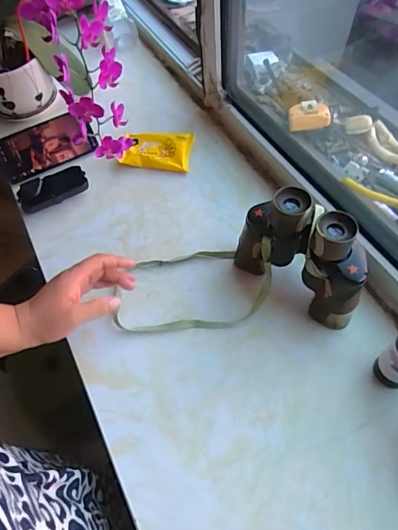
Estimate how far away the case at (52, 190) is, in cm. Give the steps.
Endpoints: (18, 202), (86, 176)
Physical span ~ 11.7 cm
Apparent span = sqrt((86 - 18)**2 + (202 - 176)**2) = 73 px
Focal length ~ 410 px
Depth = focal length * physical span / apparent span = 410 * 11.7 / 73 = 65.7 cm
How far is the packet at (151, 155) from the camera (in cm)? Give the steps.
Endpoints: (117, 159), (188, 167)
Physical span ~ 12.2 cm
Apparent span = sqrt((188 - 117)**2 + (167 - 159)**2) = 71 px
Depth = focal length * physical span / apparent span = 410 * 12.2 / 71 = 70.5 cm
